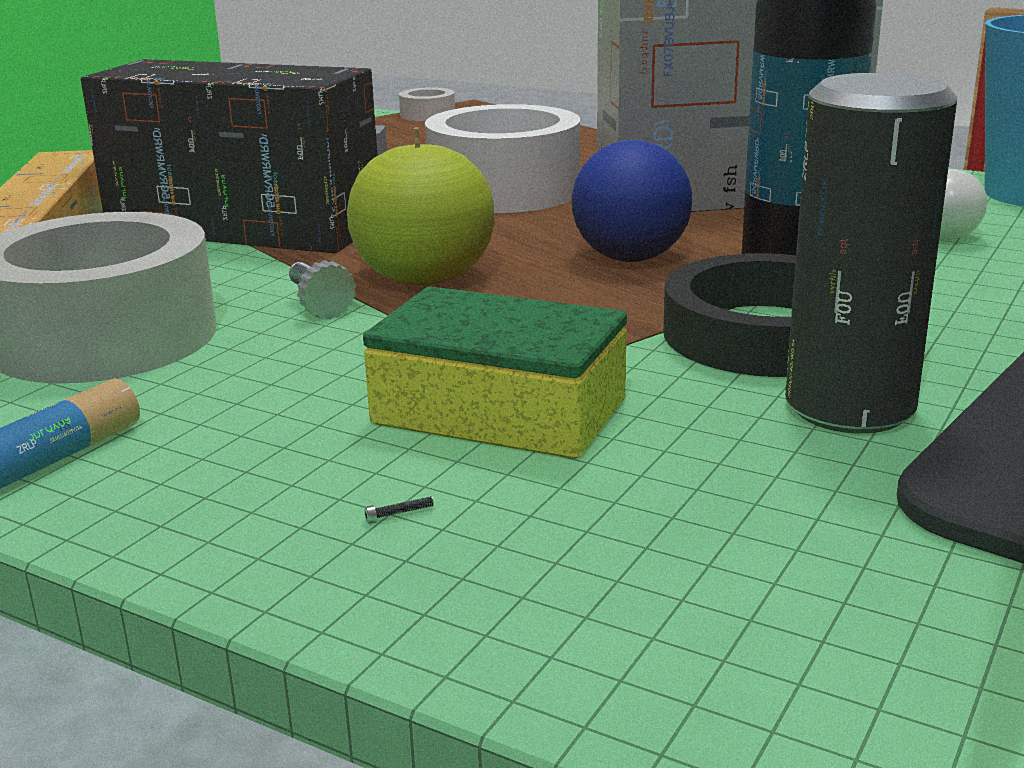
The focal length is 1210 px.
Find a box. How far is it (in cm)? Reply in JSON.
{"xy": [234, 147], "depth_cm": 69.6}
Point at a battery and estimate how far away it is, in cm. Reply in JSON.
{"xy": [65, 429], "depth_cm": 46.8}
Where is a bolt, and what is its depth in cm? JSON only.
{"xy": [396, 508], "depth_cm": 42.9}
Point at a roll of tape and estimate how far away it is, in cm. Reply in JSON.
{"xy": [102, 302], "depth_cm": 53.4}
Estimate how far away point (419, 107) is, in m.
1.019
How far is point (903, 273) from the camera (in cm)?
45.1
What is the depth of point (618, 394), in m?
0.503
